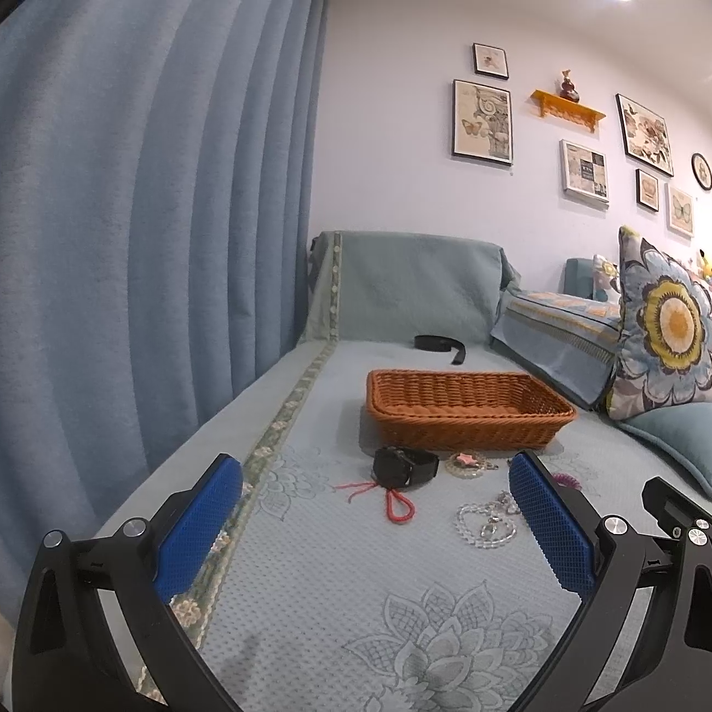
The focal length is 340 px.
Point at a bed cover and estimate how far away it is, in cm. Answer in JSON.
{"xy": [314, 604], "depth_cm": 19.7}
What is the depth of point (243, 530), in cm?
26.6
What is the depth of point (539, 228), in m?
1.413
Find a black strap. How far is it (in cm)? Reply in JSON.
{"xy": [424, 342], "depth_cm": 120.2}
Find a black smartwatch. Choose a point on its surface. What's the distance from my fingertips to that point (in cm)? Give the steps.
Where the fingertips would meet: at (375, 449), depth ≈ 13.1 cm
Black smartwatch: at (399, 468), depth ≈ 34.2 cm
Forward = object depth − fingertip depth = 34.2 − 13.1 = 21.1 cm
Right of the fingertips ≈ 2.4 cm
Down from the fingertips ≈ 7.7 cm
Distance = √(forward² + right² + down²) = √(21.1² + 2.4² + 7.7²) = 22.6 cm
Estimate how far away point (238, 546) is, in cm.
24.6
